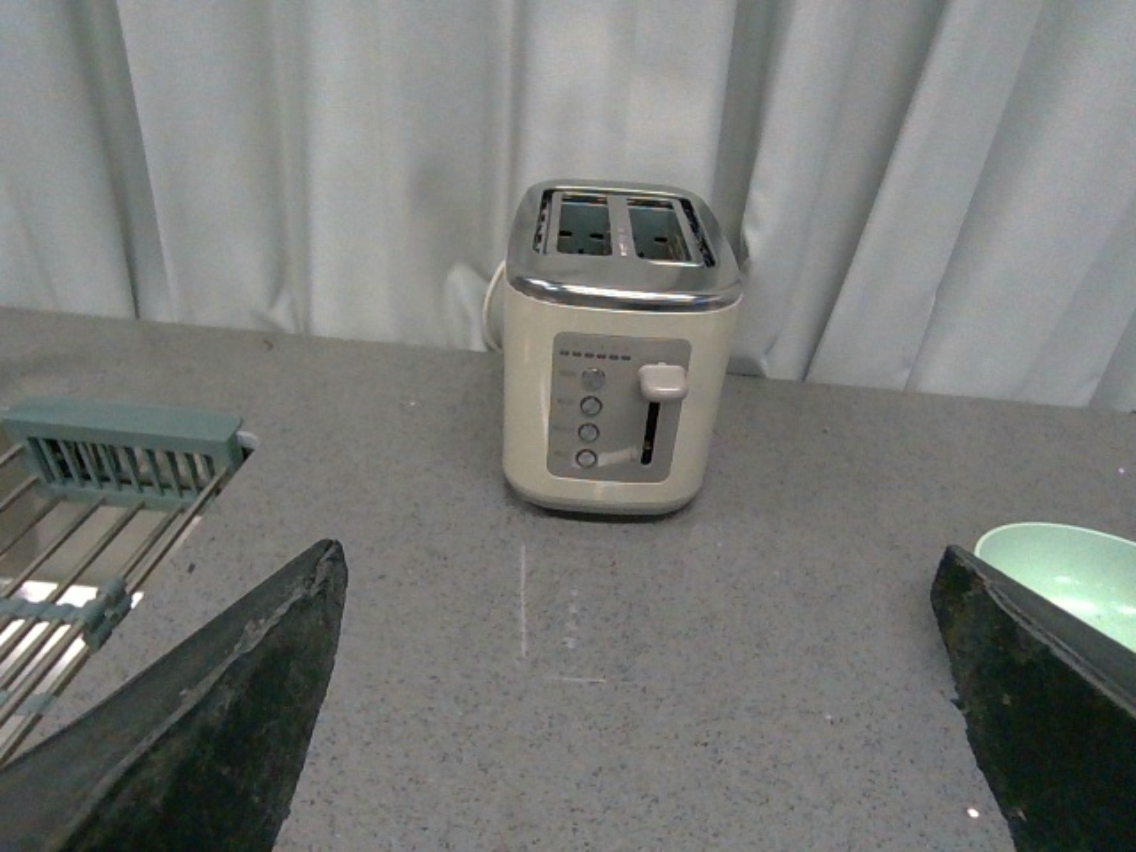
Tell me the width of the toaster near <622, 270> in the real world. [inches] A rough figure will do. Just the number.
6
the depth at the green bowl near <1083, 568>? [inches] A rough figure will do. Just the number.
18
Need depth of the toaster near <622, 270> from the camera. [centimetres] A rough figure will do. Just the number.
43
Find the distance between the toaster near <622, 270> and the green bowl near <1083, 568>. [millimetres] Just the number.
351
